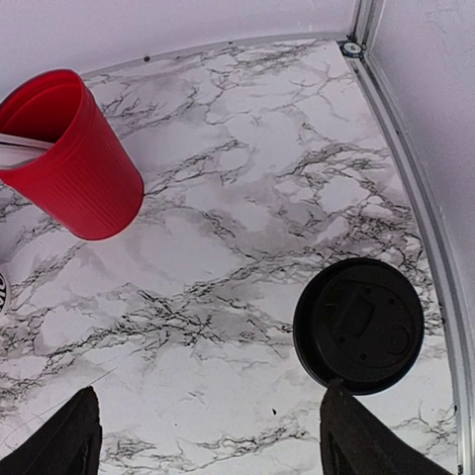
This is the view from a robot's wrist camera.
Horizontal and vertical move so the jaws point at the red cup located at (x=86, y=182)? Answer in cm. Use signs: + is right and down.
-10.1, -0.7

Determine if the lid is positioned left of the end effector.
nope

How much reach is still needed along the approach axis to get level with the red cup? Answer in cm.
20.5

By how much should the gripper move forward to bring its tips level with the lid? Answer in cm.
8.4

